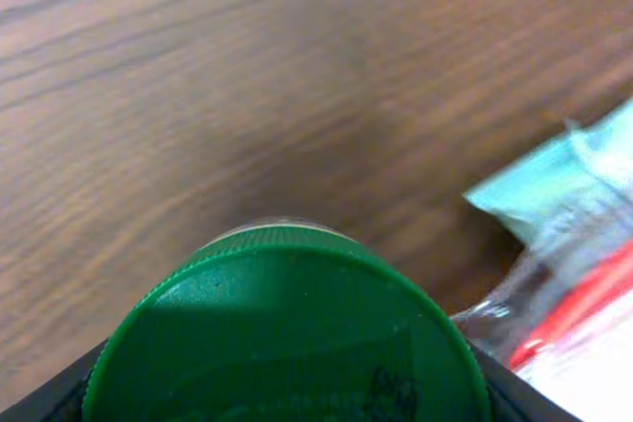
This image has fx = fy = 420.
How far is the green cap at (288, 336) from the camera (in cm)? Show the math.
Physical span ~ 5.8 cm
Opposite edges: (112, 336), (460, 336)
Span in pixels = 460 - 112 = 348 px
Depth = focal length * physical span / span in pixels = 420 * 5.8 / 348 = 7.0 cm
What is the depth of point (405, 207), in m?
0.166
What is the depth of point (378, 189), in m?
0.169
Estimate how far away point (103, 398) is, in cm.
7.2
